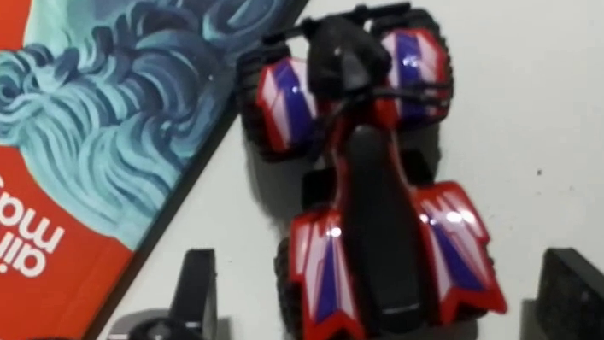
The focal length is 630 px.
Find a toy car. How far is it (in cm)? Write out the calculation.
Pixel: (382, 264)
Opposite edges: (330, 15), (399, 333)
Size in pixels = sqrt((399 - 330)**2 + (333 - 15)**2) = 325 px
True size ~ 7.6 cm
Distance from the camera = focal length * true size / size in pixels = 630 * 7.6 / 325 = 14.7 cm
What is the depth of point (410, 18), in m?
0.157
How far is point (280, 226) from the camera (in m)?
0.184
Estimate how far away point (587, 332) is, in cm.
13.7
